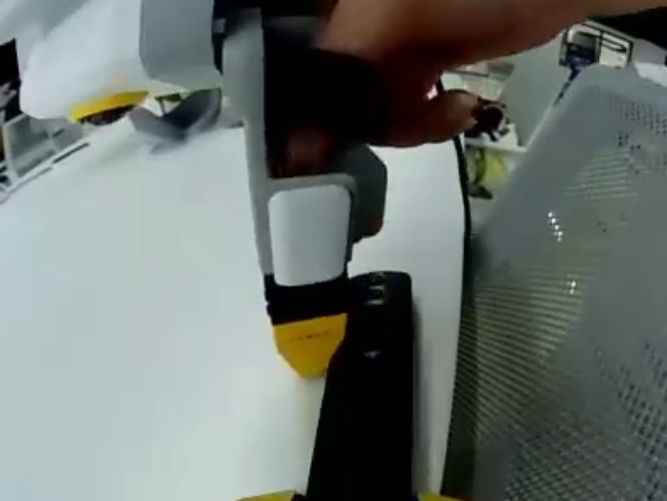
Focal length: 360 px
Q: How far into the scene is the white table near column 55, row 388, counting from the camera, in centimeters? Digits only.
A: 16.0
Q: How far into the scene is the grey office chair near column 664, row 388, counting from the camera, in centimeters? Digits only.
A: 7.2
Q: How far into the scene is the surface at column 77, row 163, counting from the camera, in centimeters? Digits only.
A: 61.6
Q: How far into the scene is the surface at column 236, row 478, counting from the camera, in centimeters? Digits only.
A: 12.0
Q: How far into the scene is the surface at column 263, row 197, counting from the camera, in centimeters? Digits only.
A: 8.2
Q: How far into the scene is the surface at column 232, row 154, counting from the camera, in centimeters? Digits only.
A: 44.7
